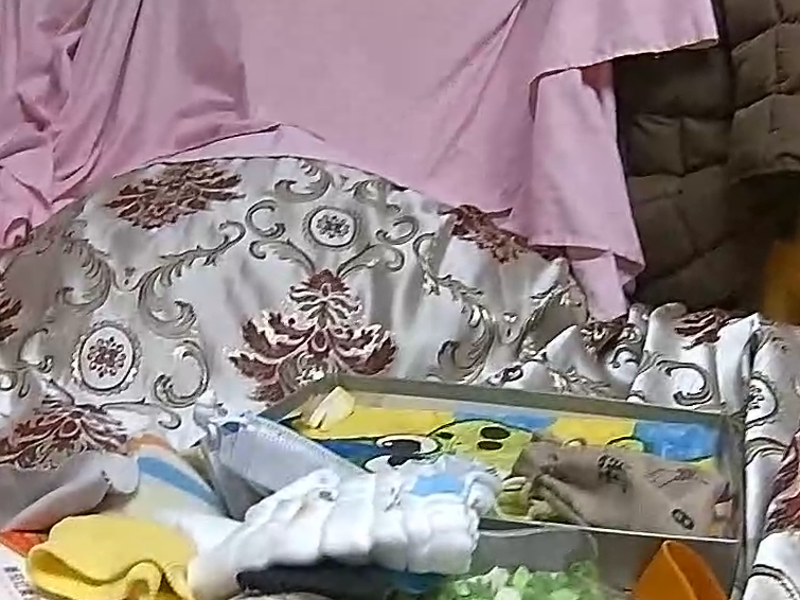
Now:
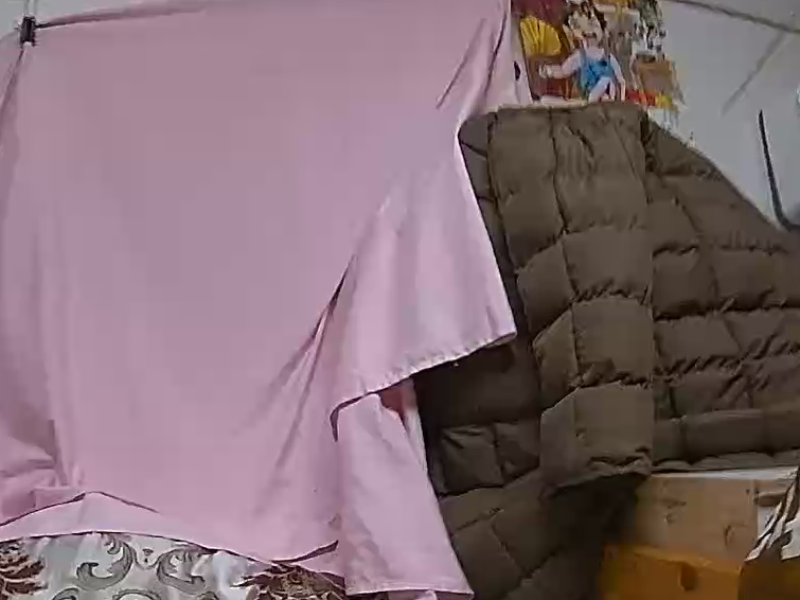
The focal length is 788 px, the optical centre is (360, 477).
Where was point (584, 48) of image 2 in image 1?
out of view
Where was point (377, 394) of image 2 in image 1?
[579, 70]
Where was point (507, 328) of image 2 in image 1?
[710, 34]
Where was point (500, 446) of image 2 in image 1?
[686, 140]
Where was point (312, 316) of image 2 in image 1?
[506, 4]
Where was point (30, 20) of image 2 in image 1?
out of view
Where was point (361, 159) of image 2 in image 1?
out of view
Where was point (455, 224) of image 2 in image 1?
out of view
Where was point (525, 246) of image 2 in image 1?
out of view
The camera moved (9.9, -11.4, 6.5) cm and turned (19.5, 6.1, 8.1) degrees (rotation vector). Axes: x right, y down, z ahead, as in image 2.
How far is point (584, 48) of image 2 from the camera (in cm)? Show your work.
Match in image 1: out of view, so can't triangulate
Depth by eye: about 134.0 cm
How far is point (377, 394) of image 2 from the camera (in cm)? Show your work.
Match in image 1: (579, 70)
Lens distortion: too large to triangulate
Depth by eye: about 93.8 cm
